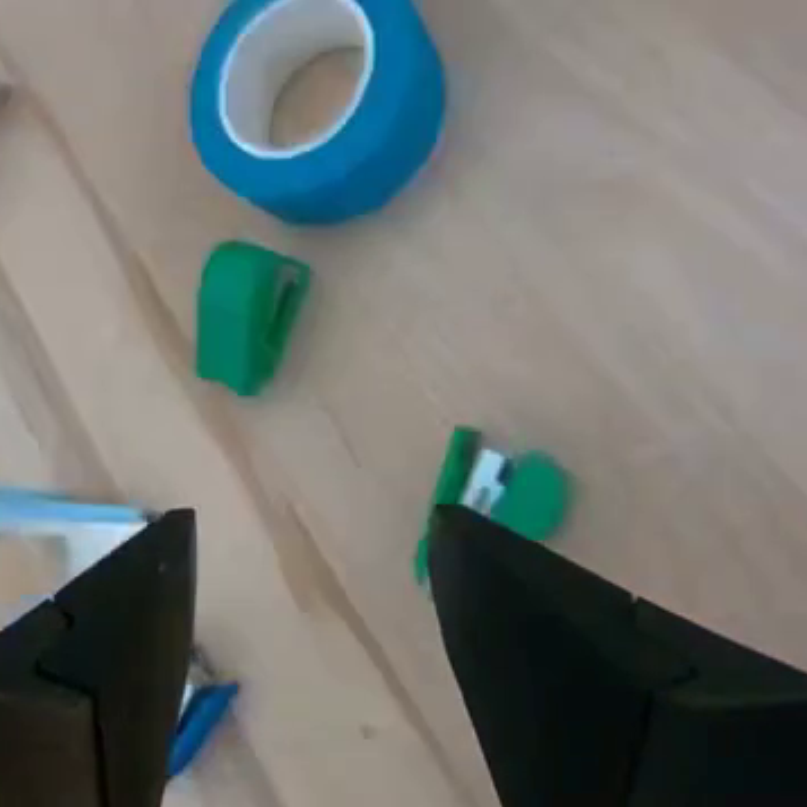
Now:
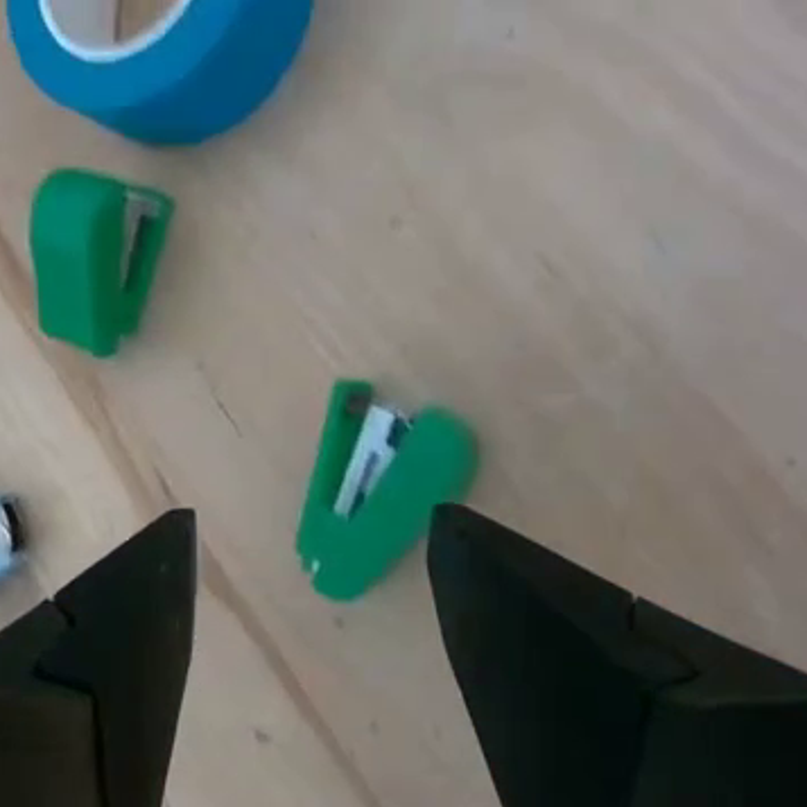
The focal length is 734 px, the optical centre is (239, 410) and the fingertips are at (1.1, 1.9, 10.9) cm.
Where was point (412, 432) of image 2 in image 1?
[519, 472]
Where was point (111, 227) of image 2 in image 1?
[266, 289]
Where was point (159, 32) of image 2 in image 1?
[322, 139]
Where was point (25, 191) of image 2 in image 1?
[193, 256]
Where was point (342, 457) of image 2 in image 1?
[456, 490]
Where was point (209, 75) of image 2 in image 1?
[360, 174]
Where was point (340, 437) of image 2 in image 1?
[455, 473]
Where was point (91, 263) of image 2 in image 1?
[250, 318]
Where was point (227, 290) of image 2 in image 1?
[356, 346]
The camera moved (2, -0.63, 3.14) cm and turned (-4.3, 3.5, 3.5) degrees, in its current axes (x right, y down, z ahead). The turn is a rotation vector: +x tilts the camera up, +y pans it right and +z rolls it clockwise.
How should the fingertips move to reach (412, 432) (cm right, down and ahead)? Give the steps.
In image 1: (519, 472)
Lens distortion: small
Without the rotation = (519, 472) rotated by (4.3, -3.5, -3.5) degrees = (470, 401)
Parallax in x = 470 − 412 = 58 px
Pixels from centre = 470 − 239 = 231 px
Depth = (focal length × move right − pixels from centre × move ahead) ÷ parallax = (734 × 2 − 231 × 3.14) ÷ 58 = (1468 − 725.34) ÷ 58 = 742.66 ÷ 58 = 12.8 cm
Right of the camera = (x − centre x) × depth ÷ focal length = (412 − 239) × 12.8 ÷ 734 = 3.0 cm
Down from the camera = (y − centre y) × depth ÷ focal length = (432 − 410) × 12.8 ÷ 734 = 0.4 cm
From the fingertips = (right, down, depth) − fingertips = (3.0, 0.4, 12.8) − (1.1, 1.9, 10.9) = (1.9, -1.5, 1.9) cm
Would the fingertips close on that exact spot? no
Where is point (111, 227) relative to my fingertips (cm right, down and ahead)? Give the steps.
In image 1: (266, 289)
Lens distortion: small
Without the rotation = (266, 289) rotated by (4.3, -3.5, -3.5) degrees = (212, 232)
Parallax in x = 212 − 111 = 101 px
Pixels from centre = 212 − 239 = -27 px
Depth = (focal length × move right − pixels from centre × move ahead) ÷ parallax = (734 × 2 − (-27) × 3.14) ÷ 101 = (1468 − (-84.78)) ÷ 101 = 1552.78 ÷ 101 = 15.4 cm
Right of the camera = (x − centre x) × depth ÷ focal length = (111 − 239) × 15.4 ÷ 734 = -2.7 cm
Down from the camera = (y − centre y) × depth ÷ focal length = (227 − 410) × 15.4 ÷ 734 = -3.8 cm
From the fingertips = (right, down, depth) − fingertips = (-2.7, -3.8, 15.4) − (1.1, 1.9, 10.9) = (-3.8, -5.7, 4.5) cm
Would the fingertips close on that exact spot? no
